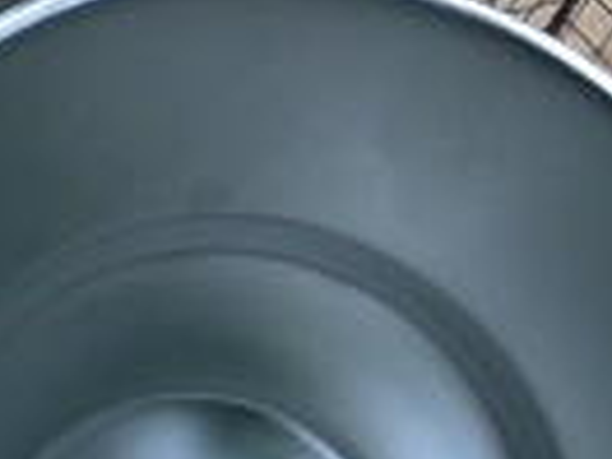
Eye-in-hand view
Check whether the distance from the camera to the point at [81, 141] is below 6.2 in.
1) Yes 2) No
1
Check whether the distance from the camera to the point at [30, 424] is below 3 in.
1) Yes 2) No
2
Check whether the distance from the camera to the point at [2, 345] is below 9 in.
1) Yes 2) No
1
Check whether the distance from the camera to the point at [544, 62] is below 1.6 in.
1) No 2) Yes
1
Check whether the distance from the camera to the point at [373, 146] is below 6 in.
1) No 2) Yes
2
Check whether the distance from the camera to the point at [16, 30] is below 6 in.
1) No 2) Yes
2
